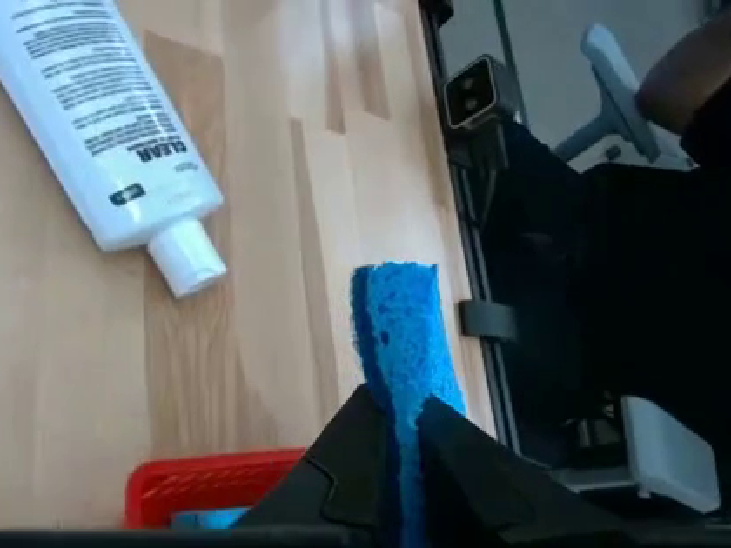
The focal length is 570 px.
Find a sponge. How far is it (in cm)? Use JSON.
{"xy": [395, 287], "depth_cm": 10.0}
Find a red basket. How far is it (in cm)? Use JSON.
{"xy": [225, 481], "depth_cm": 22.0}
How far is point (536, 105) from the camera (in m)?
2.516
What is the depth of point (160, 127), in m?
0.256
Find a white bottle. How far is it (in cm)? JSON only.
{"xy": [58, 44], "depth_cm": 23.7}
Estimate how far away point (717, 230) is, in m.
0.717
